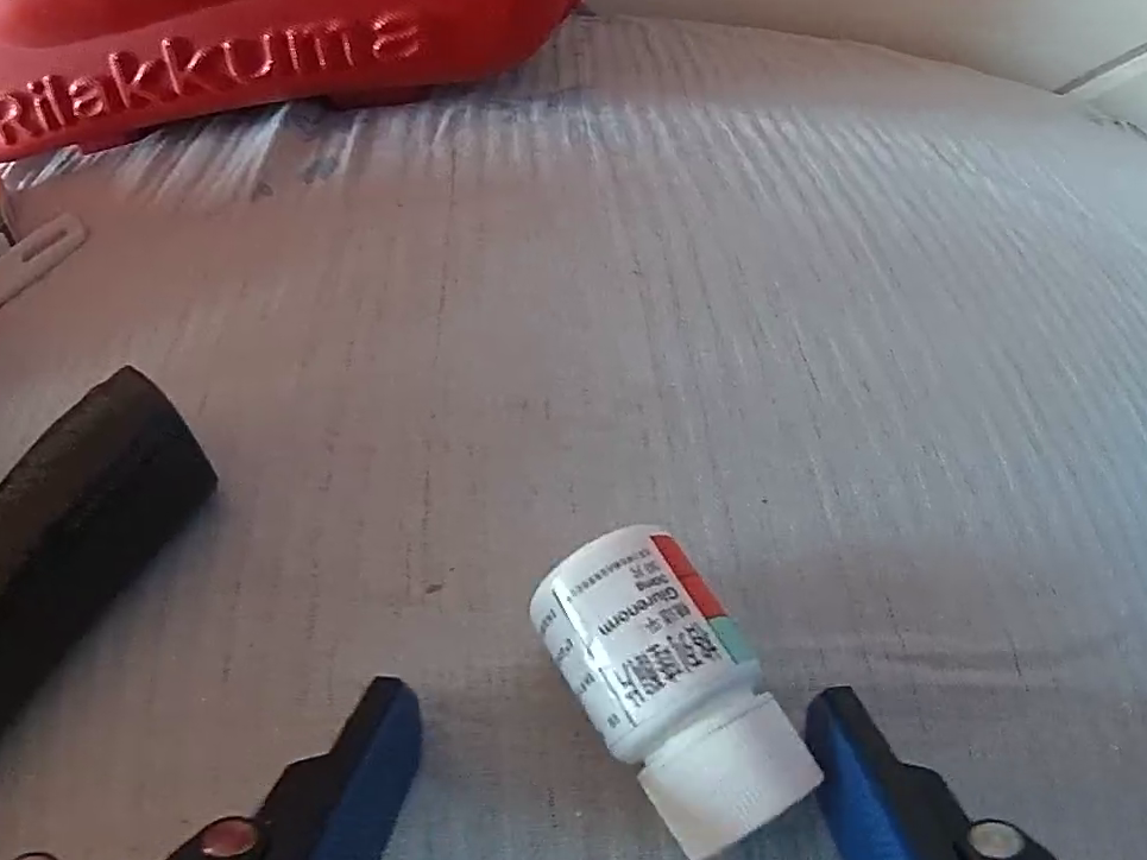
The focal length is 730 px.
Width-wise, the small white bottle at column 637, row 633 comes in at 27 millimetres.
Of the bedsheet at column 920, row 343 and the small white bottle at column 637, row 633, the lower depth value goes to the small white bottle.
